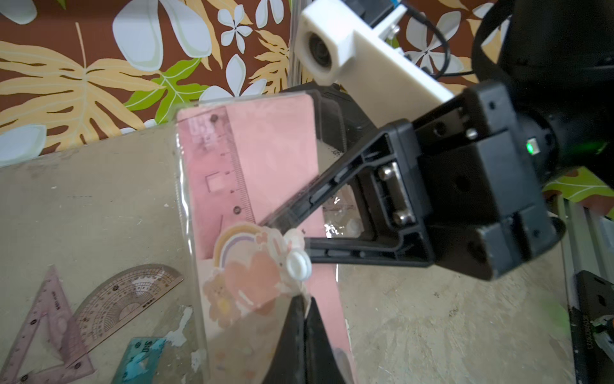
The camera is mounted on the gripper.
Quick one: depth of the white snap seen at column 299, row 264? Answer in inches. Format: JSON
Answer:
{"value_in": 3.4}
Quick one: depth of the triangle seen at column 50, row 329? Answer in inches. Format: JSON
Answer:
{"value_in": 7.6}
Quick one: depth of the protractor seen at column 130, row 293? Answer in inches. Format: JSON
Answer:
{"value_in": 8.8}
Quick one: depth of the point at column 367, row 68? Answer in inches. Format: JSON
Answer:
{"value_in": 4.8}
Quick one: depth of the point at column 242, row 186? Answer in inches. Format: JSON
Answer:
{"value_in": 4.1}
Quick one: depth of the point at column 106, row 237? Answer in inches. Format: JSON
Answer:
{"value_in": 10.4}
